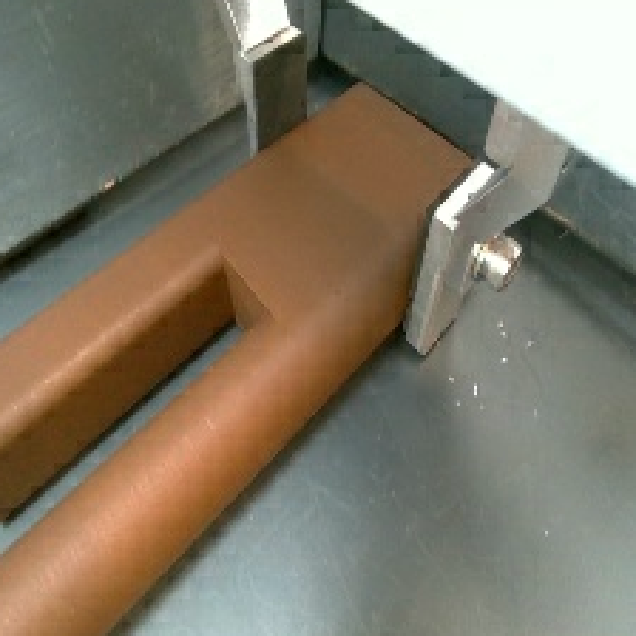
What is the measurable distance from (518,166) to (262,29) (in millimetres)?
90

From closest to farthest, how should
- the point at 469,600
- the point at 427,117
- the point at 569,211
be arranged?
the point at 469,600 < the point at 569,211 < the point at 427,117

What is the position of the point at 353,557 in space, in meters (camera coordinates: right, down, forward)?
(0.009, 0.044, 0.107)

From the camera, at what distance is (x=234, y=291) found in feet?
0.470

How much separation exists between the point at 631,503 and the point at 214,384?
0.109m

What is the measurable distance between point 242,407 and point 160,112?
107mm

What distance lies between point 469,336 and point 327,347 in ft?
0.150

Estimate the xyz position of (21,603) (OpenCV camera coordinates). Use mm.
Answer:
(-64, 47, 95)

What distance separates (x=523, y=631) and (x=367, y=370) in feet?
0.206

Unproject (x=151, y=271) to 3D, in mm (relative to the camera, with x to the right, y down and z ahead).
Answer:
(-51, -11, 136)

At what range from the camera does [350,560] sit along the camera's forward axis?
0.107 meters

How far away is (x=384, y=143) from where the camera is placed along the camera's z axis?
161mm

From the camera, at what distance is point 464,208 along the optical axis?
11.3 centimetres

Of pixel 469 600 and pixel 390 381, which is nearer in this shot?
pixel 469 600

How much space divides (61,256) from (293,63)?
0.100 meters

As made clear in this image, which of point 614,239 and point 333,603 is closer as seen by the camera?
point 333,603

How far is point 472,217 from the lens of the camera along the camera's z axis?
0.114m

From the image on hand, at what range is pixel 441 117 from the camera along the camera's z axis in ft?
0.563

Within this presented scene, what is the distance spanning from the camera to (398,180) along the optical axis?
0.151 meters

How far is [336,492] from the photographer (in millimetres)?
115

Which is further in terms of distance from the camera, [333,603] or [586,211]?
[586,211]

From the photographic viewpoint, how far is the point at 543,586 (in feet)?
0.335

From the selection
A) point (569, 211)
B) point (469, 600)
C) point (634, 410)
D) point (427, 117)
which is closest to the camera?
point (469, 600)
